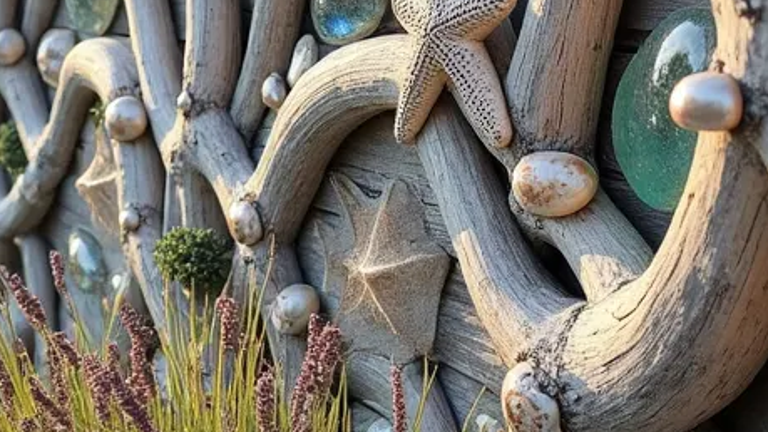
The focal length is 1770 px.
Straight-line distance, the starfish at 452,41 to the sea glass at 648,106, in m?
0.115
